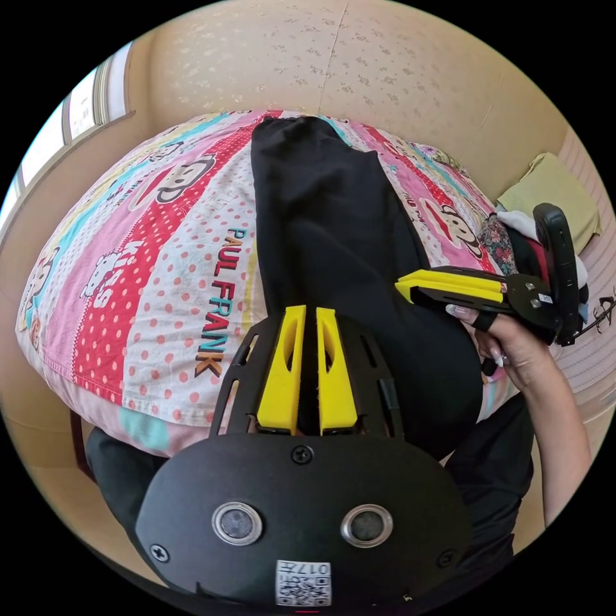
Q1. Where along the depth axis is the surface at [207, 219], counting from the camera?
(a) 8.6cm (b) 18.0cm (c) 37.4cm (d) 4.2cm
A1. (b)

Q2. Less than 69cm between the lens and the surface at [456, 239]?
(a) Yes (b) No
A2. (a)

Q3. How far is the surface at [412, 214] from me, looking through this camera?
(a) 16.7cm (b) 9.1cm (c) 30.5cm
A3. (c)

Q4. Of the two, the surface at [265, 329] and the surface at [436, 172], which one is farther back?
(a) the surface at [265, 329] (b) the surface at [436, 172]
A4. (b)

